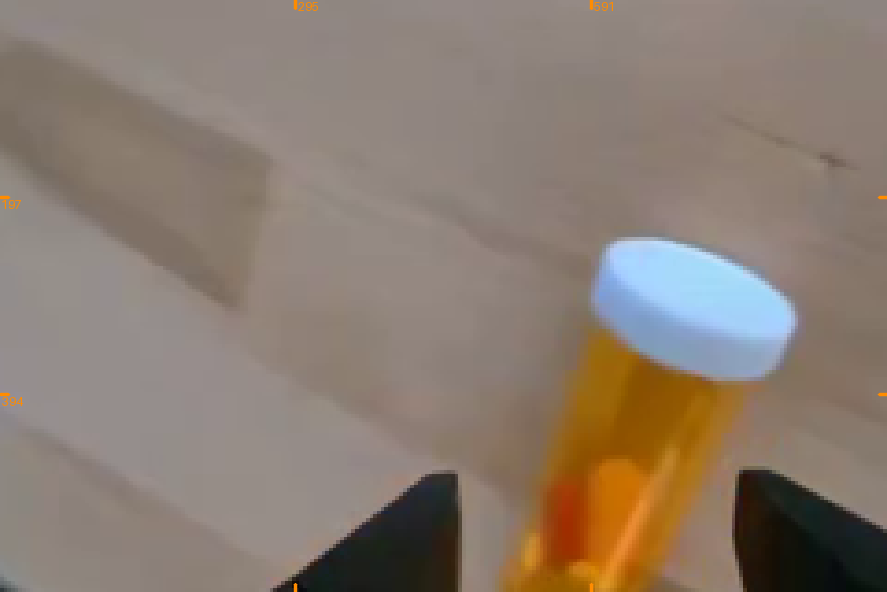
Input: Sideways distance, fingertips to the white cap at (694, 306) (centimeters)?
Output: right: 1.1 cm
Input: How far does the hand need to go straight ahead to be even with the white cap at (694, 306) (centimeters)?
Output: 1.0 cm
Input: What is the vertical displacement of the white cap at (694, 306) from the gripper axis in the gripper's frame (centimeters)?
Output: up: 2.4 cm
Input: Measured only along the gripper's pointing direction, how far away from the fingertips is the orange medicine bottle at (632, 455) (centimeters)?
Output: 1.7 cm
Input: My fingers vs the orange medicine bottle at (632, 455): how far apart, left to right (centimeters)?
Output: right: 0.5 cm
